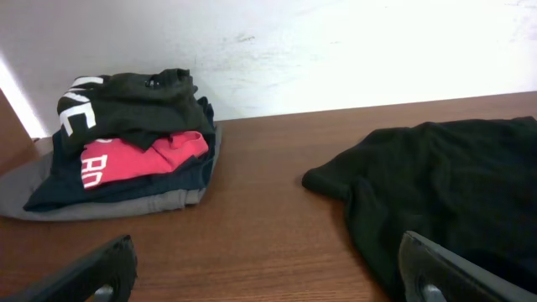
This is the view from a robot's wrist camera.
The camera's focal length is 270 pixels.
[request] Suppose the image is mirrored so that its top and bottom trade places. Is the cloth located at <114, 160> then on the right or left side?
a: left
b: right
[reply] a
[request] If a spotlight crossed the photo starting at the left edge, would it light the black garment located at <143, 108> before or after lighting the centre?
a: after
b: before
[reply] b
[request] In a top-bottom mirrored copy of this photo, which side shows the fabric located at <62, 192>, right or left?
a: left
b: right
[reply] a
